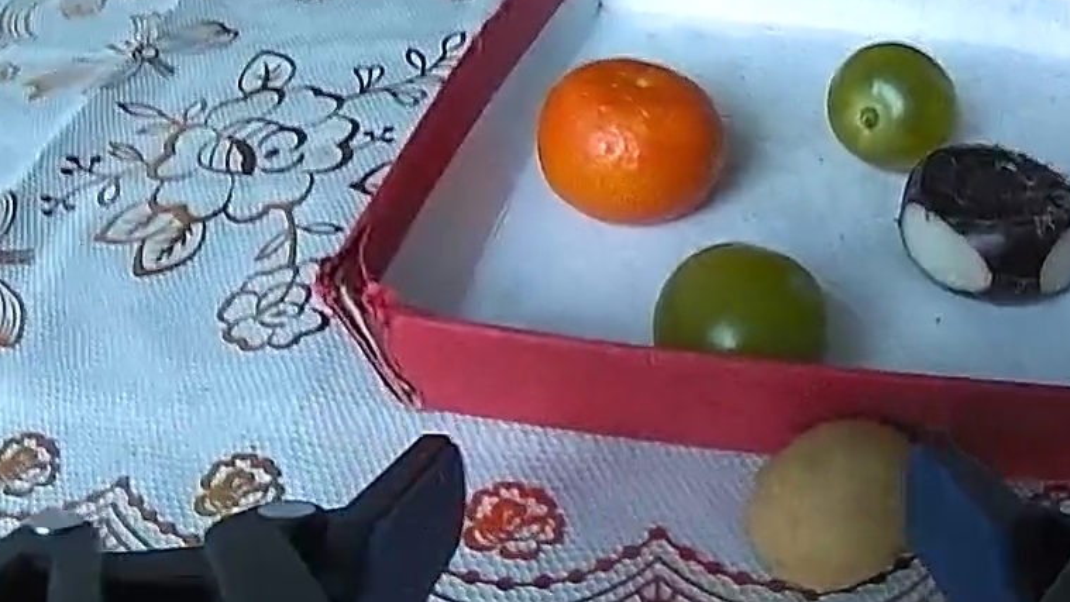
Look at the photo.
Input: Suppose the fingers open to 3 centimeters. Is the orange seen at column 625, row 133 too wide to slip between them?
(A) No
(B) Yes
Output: (B)
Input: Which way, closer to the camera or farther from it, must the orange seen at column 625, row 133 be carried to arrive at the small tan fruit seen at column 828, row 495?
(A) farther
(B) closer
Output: (B)
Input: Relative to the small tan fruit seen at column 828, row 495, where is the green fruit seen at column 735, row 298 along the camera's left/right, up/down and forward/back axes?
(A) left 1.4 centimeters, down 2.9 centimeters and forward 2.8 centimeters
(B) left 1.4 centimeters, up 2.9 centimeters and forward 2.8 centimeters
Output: (B)
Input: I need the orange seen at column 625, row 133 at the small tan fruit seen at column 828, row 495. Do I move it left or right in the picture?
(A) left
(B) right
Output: (B)
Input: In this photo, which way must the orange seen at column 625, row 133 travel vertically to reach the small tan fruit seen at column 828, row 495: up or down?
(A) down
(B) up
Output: (A)
